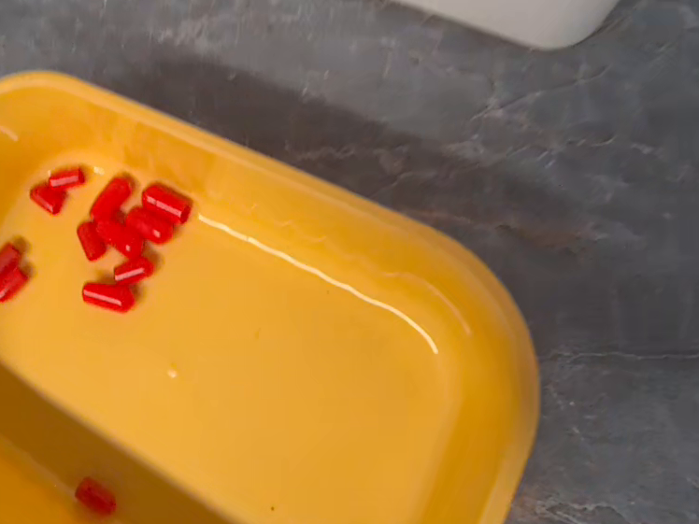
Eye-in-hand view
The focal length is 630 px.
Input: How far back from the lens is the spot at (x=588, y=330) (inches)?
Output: 11.2 in.
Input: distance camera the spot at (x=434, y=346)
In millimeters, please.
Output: About 277 mm from the camera.
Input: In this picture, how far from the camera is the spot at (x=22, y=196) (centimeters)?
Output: The spot at (x=22, y=196) sits about 28.9 cm away.
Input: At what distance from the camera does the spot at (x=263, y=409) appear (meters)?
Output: It's roughly 0.270 m from the lens.
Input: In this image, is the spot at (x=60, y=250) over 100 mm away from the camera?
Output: Yes
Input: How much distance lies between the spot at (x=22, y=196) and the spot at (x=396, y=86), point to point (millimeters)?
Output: roughly 188 mm
